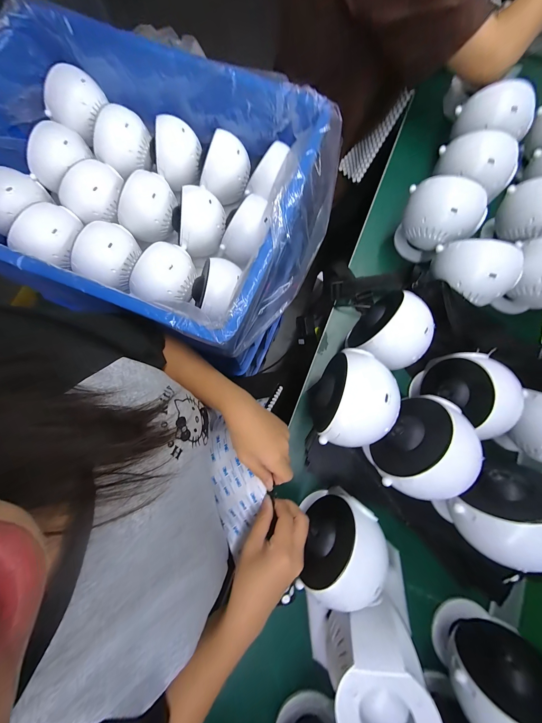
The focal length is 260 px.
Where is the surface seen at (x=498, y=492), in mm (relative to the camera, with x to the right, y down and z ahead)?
(240, 137, 271)

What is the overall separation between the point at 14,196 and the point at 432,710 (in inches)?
31.85

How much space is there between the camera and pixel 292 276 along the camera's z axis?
39.5 cm

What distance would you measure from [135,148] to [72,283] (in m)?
0.307

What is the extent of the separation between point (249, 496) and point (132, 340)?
27.0 centimetres

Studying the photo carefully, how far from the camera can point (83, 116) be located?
0.458 meters

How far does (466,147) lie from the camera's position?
1.283 feet

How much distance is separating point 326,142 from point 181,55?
0.921 feet

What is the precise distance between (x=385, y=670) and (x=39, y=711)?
0.871 ft

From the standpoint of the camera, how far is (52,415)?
0.182 m

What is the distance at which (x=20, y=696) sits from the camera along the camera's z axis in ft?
0.474

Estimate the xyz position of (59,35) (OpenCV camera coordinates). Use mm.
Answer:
(-348, -537, 421)

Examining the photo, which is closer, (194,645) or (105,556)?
(105,556)

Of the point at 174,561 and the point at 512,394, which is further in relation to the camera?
the point at 512,394

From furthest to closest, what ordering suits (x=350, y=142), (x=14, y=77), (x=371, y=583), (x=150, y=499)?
(x=350, y=142)
(x=14, y=77)
(x=371, y=583)
(x=150, y=499)

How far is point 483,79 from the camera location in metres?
0.432

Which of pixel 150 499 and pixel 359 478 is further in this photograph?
pixel 359 478

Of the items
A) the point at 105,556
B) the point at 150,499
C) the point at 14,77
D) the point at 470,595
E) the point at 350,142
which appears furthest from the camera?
the point at 350,142

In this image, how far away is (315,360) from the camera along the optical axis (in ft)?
1.411

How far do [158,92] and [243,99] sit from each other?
0.168 meters

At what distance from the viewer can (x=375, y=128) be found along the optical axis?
1.933ft

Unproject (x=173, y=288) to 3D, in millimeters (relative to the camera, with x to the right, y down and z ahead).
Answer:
(-149, -112, 395)

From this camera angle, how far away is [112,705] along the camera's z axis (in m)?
0.183
